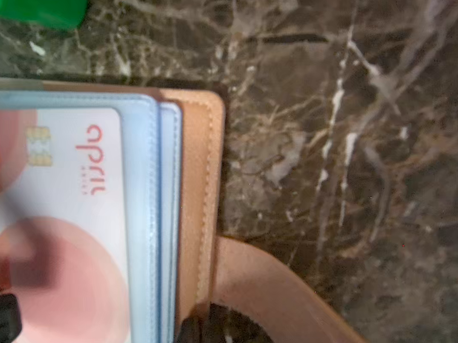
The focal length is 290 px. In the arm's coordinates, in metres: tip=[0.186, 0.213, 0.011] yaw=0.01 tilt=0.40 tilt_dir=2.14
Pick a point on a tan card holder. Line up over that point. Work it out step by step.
Tan card holder: pixel (199, 167)
Going straight down, the gripper lands at: (200, 322)
Gap right in the picture ≈ 0.002 m
Gap up in the picture ≈ 0.051 m
Picture right, in the arm's axes = (cos(yaw), sin(yaw)) = (cos(0.01), sin(0.01)) = (1.000, 0.010)
Picture up, in the arm's axes = (-sin(yaw), cos(yaw)) = (-0.010, 1.000)
Move = gap right × picture right + gap up × picture up = 0.002 × (1.000, 0.010) + 0.051 × (-0.010, 1.000) = (0.001, 0.051) m
Target = tip + move = (0.186, 0.213) + (0.001, 0.051) = (0.187, 0.264) m
Length of the move = √(0.001² + 0.051²) = 0.051 m
Lined up before moving (within 0.02 m)? 0.051 ≥ 0.02, so no
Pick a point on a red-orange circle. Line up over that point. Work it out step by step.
Red-orange circle: pixel (65, 233)
Going straight down, the gripper lands at: (200, 322)
Gap right in the picture ≈ -0.040 m
Gap up in the picture ≈ 0.031 m
Picture right, in the arm's axes = (cos(yaw), sin(yaw)) = (cos(0.01), sin(0.01)) = (1.000, 0.010)
Picture up, in the arm's axes = (-sin(yaw), cos(yaw)) = (-0.010, 1.000)
Move = gap right × picture right + gap up × picture up = -0.040 × (1.000, 0.010) + 0.031 × (-0.010, 1.000) = (-0.040, 0.031) m
Target = tip + move = (0.186, 0.213) + (-0.040, 0.031) = (0.146, 0.244) m
Length of the move = √((-0.040)² + 0.031²) = 0.051 m
Lined up before moving (within 0.02 m)? 0.051 ≥ 0.02, so no
